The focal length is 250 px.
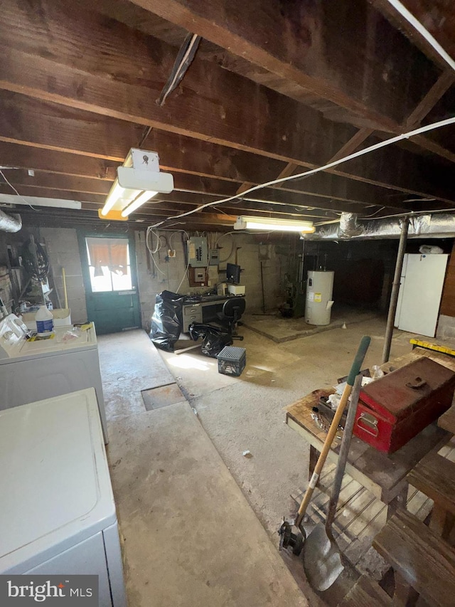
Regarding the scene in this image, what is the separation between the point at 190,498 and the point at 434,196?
9.69ft

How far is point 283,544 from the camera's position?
1383 millimetres

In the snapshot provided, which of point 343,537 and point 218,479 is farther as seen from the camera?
point 218,479

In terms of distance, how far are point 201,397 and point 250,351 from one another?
1.49 m

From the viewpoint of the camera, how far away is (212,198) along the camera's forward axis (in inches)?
91.8

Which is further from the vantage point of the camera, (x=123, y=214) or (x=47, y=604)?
(x=123, y=214)

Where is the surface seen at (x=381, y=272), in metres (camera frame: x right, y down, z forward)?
(4.24, -0.84, 6.76)

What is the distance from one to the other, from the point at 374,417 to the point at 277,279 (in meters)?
5.52

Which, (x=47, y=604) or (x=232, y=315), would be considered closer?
(x=47, y=604)

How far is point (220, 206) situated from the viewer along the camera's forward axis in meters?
2.63

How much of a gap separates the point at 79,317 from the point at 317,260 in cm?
633

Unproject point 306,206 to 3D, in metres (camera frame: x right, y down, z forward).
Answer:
(0.77, -0.95, 2.39)

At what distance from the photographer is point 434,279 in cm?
466

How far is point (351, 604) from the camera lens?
955mm

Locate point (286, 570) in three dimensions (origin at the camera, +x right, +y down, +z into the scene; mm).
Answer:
(313, 1421, 1310)

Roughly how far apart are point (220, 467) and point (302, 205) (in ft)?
7.92

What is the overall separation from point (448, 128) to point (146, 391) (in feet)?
10.8

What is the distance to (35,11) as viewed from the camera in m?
0.61

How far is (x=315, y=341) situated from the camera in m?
4.59

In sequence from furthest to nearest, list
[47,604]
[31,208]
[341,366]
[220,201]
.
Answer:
1. [341,366]
2. [31,208]
3. [220,201]
4. [47,604]

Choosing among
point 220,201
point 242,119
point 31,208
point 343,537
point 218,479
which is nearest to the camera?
point 242,119

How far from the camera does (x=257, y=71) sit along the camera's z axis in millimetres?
855

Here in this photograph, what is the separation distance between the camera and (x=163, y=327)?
4.27 meters
